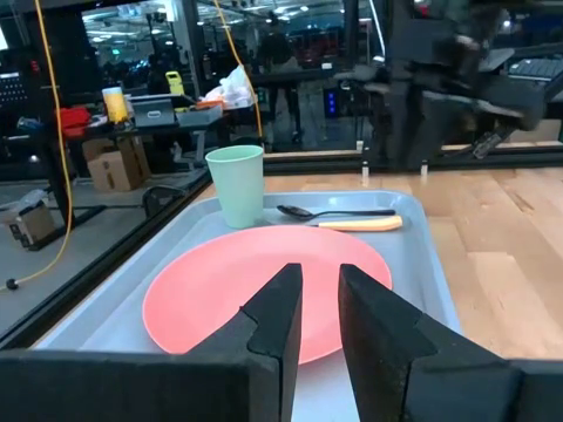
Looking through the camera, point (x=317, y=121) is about 3.48 meters away.
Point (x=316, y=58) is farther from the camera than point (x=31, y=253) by 0.89 meters.
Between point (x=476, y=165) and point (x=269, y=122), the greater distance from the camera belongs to point (x=269, y=122).
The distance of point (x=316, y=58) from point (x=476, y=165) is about 2.94 meters.
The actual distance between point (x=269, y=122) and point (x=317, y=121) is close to 0.44 meters.
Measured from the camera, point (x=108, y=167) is 3.33 meters away.
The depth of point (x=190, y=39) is 3.31 meters.
